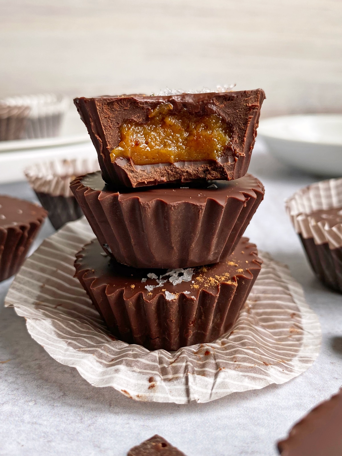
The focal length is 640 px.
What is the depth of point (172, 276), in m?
0.222
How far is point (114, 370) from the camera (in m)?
0.204
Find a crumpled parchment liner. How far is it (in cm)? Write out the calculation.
Location: (164, 372)
Edges: (5, 304), (315, 356)
Apparent span = √((315 − 5)² + (356 − 304)²) = 314 px
True span ≈ 10.9 cm
Depth = focal length × true span / apparent span = 640 × 10.9 / 314 = 22.2 cm
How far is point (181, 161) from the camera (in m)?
0.212
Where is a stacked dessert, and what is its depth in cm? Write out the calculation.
Location: (170, 213)
Edges: (163, 348), (176, 95)
Apparent span = √((176 − 163)² + (348 − 95)²) = 253 px
True span ≈ 8.4 cm
Depth = focal length × true span / apparent span = 640 × 8.4 / 253 = 21.2 cm
